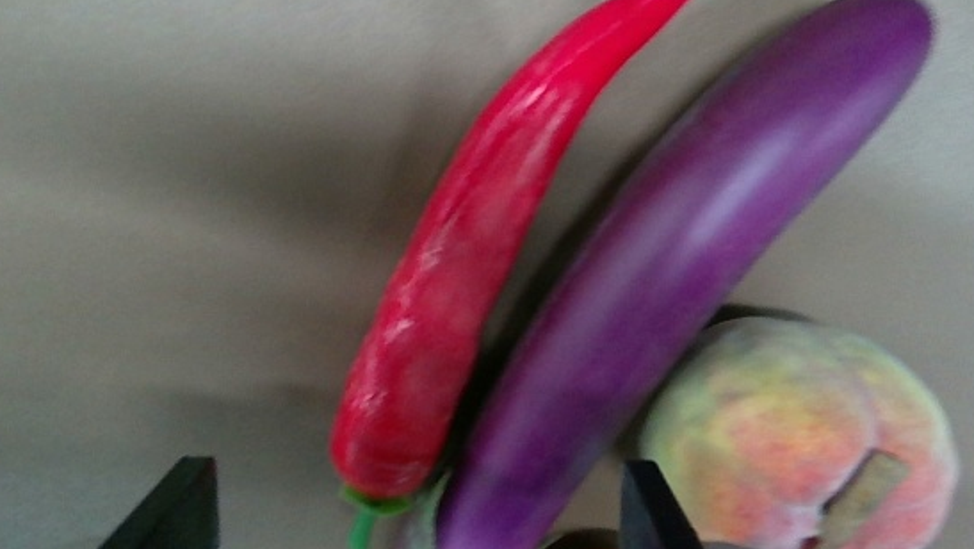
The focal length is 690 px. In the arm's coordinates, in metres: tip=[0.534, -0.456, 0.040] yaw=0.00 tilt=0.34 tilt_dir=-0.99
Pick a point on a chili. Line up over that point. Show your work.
Chili: pixel (495, 227)
Where the gripper would land: (409, 415)
Error right in the image ≈ 0.024 m
Error up in the image ≈ 0.052 m
Image right, in the arm's axes = (cos(yaw), sin(yaw)) = (cos(0.00), sin(0.00)) = (1.000, 0.000)
Image up, in the arm's axes = (-sin(yaw), cos(yaw)) = (0.000, 1.000)
Move = error right * image right + error up * image up = 0.024 * (1.000, 0.000) + 0.052 * (0.000, 1.000) = (0.024, 0.052) m
New position = tip + move = (0.534, -0.456) + (0.024, 0.052) = (0.558, -0.404) m
Distance to move = sqrt(0.024^2 + 0.052^2) = 0.057 m
Lined up already (within 0.02 m)? 0.057 >= 0.02, so no
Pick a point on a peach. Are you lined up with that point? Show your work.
Peach: pixel (798, 441)
Where the gripper would land: (409, 415)
Error right in the image ≈ 0.089 m
Error up in the image ≈ 0.006 m (measured parallel to the ground, though from here the point appears below the landing spot)
Image right, in the arm's axes = (cos(yaw), sin(yaw)) = (cos(0.00), sin(0.00)) = (1.000, 0.000)
Image up, in the arm's axes = (-sin(yaw), cos(yaw)) = (0.000, 1.000)
Move = error right * image right + error up * image up = 0.089 * (1.000, 0.000) + 0.006 * (0.000, 1.000) = (0.089, 0.006) m
New position = tip + move = (0.534, -0.456) + (0.089, 0.006) = (0.623, -0.450) m
Distance to move = sqrt(0.089^2 + 0.006^2) = 0.089 m
Lined up (within 0.02 m)? 0.089 >= 0.02, so no
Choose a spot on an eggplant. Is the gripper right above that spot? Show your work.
Eggplant: pixel (691, 262)
Where the gripper would land: (409, 415)
Error right in the image ≈ 0.068 m
Error up in the image ≈ 0.045 m
Image right, in the arm's axes = (cos(yaw), sin(yaw)) = (cos(0.00), sin(0.00)) = (1.000, 0.000)
Image up, in the arm's axes = (-sin(yaw), cos(yaw)) = (0.000, 1.000)
Move = error right * image right + error up * image up = 0.068 * (1.000, 0.000) + 0.045 * (0.000, 1.000) = (0.068, 0.045) m
New position = tip + move = (0.534, -0.456) + (0.068, 0.045) = (0.602, -0.411) m
Distance to move = sqrt(0.068^2 + 0.045^2) = 0.082 m
Lined up (within 0.02 m)? 0.082 >= 0.02, so no
